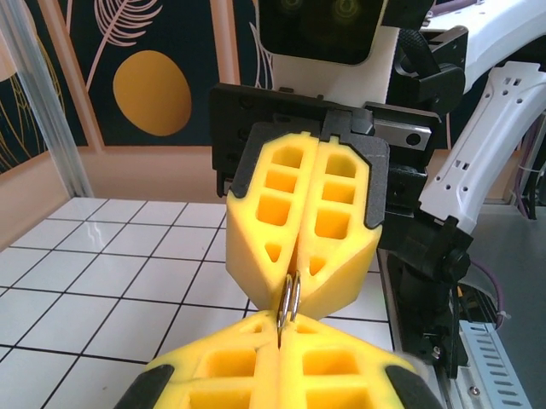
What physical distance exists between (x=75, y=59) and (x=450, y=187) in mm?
760

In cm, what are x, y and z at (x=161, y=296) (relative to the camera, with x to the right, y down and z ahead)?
(-16.9, 14.0, 51.9)

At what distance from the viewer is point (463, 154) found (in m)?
0.386

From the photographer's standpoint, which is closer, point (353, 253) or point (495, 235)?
point (353, 253)

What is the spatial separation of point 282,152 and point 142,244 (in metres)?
0.575

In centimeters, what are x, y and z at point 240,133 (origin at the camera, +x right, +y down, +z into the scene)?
(-1.4, -3.4, 15.5)

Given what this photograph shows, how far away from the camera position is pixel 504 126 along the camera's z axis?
1.203 ft

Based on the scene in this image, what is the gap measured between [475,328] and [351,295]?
428 mm

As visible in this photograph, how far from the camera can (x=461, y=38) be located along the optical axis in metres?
0.245

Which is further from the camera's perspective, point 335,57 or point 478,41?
point 478,41

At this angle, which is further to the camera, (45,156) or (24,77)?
(45,156)

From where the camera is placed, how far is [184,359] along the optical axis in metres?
0.067

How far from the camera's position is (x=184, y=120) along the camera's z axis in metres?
0.744

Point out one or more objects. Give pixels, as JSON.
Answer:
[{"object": "keyring", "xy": [290, 300]}]

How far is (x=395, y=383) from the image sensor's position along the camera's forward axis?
0.193ft

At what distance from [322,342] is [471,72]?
29.3 cm

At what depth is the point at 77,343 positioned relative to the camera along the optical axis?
1.477 feet

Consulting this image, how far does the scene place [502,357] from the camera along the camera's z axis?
40.3cm
